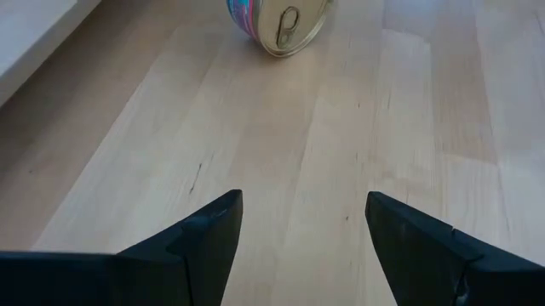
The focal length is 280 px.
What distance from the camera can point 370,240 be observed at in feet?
0.538

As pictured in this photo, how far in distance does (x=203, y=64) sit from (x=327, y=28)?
118 millimetres

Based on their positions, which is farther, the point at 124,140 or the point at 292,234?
the point at 124,140

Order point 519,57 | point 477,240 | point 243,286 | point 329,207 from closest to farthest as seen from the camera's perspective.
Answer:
point 477,240 < point 243,286 < point 329,207 < point 519,57

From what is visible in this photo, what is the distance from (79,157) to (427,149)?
23.7 cm

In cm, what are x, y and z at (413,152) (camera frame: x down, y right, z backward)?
(-0.3, 9.9, -19.5)

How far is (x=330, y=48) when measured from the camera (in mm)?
240

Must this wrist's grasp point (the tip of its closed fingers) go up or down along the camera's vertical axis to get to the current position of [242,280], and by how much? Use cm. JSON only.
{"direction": "down", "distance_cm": 4.9}

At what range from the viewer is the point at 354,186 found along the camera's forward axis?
180mm

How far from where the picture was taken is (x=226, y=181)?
0.176 metres

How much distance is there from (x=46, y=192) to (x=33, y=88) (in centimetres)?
8.8

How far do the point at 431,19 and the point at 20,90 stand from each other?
14.02 inches

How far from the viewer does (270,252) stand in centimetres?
15.8

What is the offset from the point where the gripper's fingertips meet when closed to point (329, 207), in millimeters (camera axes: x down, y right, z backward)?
(13, 25, -63)

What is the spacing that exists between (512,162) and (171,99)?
25.1 centimetres

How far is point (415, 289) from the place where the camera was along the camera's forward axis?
7.3 cm

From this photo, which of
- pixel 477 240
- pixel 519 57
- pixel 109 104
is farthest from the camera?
pixel 519 57

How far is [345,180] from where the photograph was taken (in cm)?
18.1

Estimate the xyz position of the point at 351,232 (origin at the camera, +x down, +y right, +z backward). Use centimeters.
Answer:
(4.6, 4.6, -16.6)

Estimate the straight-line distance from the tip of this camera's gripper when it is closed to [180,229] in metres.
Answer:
0.052

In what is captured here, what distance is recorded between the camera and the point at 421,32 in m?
0.257

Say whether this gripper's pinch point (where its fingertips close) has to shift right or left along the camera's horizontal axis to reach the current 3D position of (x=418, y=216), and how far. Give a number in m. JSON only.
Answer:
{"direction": "right", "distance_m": 0.033}

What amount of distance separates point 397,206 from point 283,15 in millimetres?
173

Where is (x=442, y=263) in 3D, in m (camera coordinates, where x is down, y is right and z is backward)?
(0.025, 0.039, -0.063)

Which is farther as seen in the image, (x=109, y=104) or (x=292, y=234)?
(x=109, y=104)

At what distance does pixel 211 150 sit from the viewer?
0.186m

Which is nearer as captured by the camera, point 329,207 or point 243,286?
point 243,286
